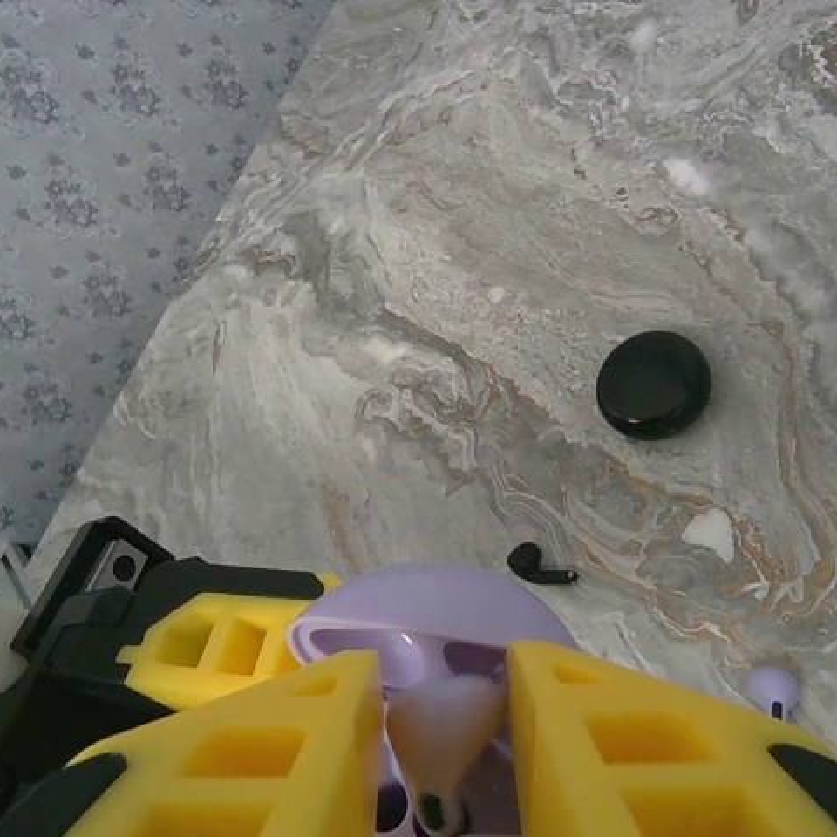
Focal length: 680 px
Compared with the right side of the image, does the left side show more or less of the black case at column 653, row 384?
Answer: Less.
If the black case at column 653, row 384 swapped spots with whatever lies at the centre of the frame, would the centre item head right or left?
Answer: Right.
